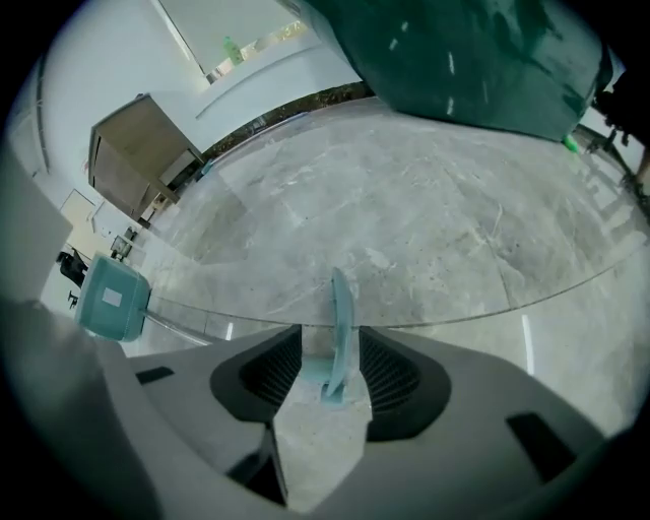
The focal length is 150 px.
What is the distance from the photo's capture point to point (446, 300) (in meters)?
0.13

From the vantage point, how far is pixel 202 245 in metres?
0.32

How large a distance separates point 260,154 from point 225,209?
314 mm

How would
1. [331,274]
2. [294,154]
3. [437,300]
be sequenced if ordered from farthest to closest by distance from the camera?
[294,154] > [331,274] > [437,300]

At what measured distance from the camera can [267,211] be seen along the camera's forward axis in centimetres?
28.9

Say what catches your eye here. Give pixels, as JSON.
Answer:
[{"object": "teal end grip", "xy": [340, 334]}]

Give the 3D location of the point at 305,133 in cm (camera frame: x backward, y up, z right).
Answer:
(-48.8, 46.4, -7.9)

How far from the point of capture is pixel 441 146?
24.5cm

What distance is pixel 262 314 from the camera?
185 mm

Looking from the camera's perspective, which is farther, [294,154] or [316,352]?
[294,154]

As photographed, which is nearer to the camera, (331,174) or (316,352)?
(316,352)

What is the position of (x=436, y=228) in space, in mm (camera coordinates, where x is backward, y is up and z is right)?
(-171, 36, 142)

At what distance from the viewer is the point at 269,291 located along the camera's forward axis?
198 millimetres

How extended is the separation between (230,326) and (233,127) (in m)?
1.22

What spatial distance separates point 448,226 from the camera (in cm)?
16.7

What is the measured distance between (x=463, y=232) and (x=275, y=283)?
10.15 inches

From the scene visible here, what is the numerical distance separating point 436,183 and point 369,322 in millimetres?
236

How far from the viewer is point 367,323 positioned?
14.7 cm
